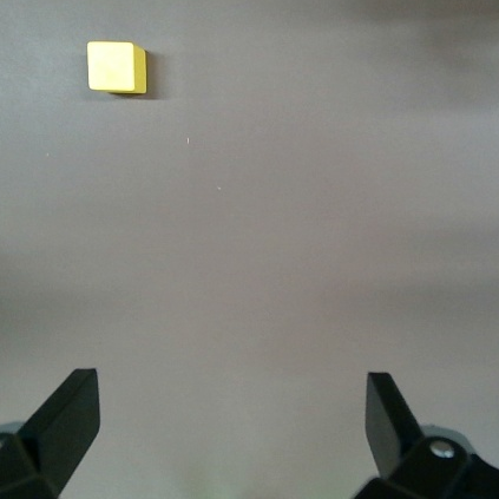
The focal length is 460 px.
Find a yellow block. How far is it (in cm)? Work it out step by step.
Location: (116, 61)
Endpoints: (89, 67), (145, 67)
Size in the image = 145 − 89 = 56 px
Actual size ≈ 6.0 cm
Depth = focal length × actual size ÷ size in the image = 460 × 6.0 ÷ 56 = 49.3 cm
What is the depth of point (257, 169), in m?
0.55
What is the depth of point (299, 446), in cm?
62.4
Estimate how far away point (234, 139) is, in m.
0.55
